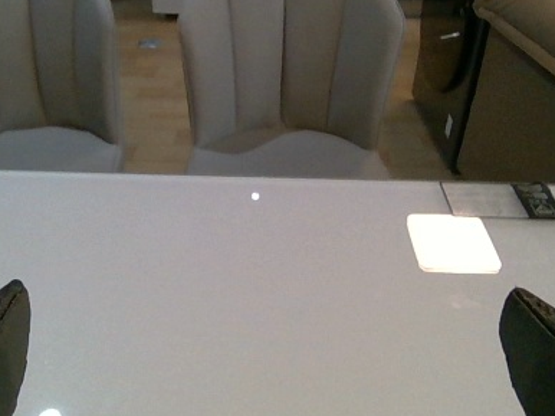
point column 107, row 5 camera depth (centimetres): 115.3
distance from point column 107, row 5 to point column 374, row 46 (centimetres): 56.3
estimated depth of point column 210, row 16 (centimetres): 115.3
front-most of point column 273, row 406, point column 374, row 46: point column 273, row 406
